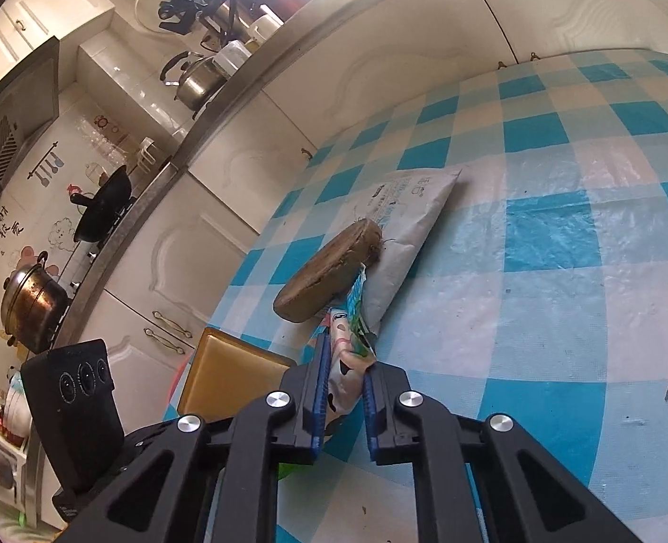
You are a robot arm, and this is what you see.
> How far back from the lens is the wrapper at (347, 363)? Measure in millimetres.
Depth: 102 mm.
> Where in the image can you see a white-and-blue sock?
I don't see the white-and-blue sock anywhere in the frame.
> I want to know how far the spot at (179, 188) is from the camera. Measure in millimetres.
Maybe 733 mm.
